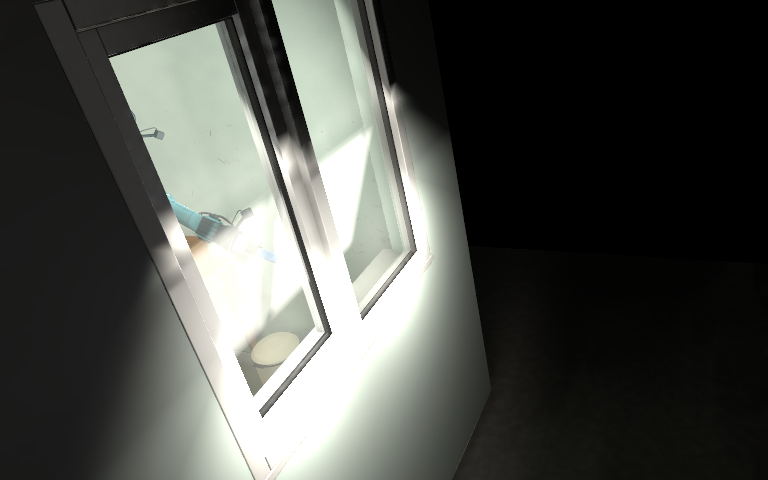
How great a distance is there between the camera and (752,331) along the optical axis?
2.780 meters

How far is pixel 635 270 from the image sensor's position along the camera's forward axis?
11.191 ft

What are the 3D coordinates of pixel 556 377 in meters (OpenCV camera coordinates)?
(0.847, 0.675, 2.786)

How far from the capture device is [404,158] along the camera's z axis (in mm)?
1868

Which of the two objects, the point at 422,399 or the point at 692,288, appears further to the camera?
the point at 692,288

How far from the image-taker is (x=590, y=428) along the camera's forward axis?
248.0cm

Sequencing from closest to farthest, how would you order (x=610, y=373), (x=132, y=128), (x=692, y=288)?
(x=132, y=128) → (x=610, y=373) → (x=692, y=288)

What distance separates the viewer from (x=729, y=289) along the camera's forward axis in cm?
308.4

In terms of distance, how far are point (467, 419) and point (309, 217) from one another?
146.7 centimetres

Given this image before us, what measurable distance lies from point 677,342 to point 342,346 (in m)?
1.982

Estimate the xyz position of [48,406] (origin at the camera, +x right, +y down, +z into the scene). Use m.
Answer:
(-0.520, 0.258, 0.879)

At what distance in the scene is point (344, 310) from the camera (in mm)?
1624

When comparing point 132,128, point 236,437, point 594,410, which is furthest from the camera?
point 594,410

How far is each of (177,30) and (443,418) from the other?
175.3cm

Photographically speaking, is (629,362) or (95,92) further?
(629,362)

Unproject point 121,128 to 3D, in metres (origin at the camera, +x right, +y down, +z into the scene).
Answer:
(-0.456, -0.194, 0.985)

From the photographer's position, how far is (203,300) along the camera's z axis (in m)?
1.168

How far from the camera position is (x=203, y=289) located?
3.828 ft

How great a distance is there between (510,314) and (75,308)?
106.39 inches

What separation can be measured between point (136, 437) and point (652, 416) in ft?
7.237

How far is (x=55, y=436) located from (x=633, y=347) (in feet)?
8.710

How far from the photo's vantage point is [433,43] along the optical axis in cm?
201.5

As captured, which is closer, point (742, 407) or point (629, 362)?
point (742, 407)
